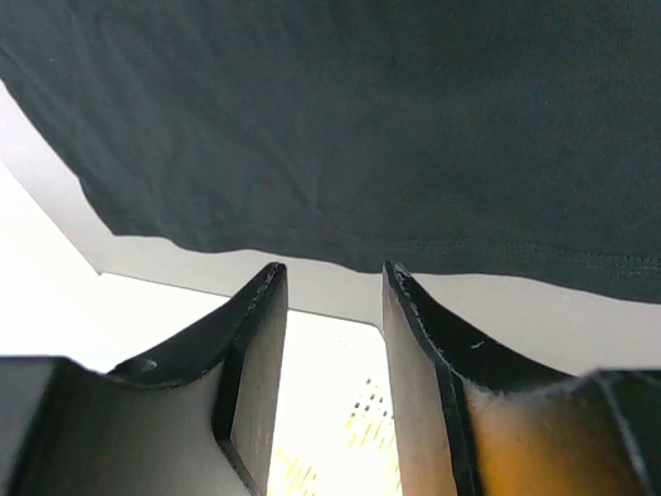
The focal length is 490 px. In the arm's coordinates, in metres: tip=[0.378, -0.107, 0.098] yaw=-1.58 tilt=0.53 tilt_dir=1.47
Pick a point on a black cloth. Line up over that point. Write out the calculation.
Black cloth: at (472, 91)
Spot straight below the gripper: (432, 138)
Gap right in the picture ≈ 0.011 m
Gap up in the picture ≈ 0.024 m
Picture right, in the arm's axes = (cos(yaw), sin(yaw)) = (cos(-1.58), sin(-1.58)) = (-0.009, -1.000)
Picture up, in the arm's axes = (-sin(yaw), cos(yaw)) = (1.000, -0.009)
Move = gap right × picture right + gap up × picture up = 0.011 × (-0.009, -1.000) + 0.024 × (1.000, -0.009) = (0.024, -0.011) m
Target = tip + move = (0.378, -0.107) + (0.024, -0.011) = (0.402, -0.118) m
Length of the move = √(0.024² + (-0.011)²) = 0.026 m
Lined up to begin with (within 0.02 m)? 0.026 ≥ 0.02, so no
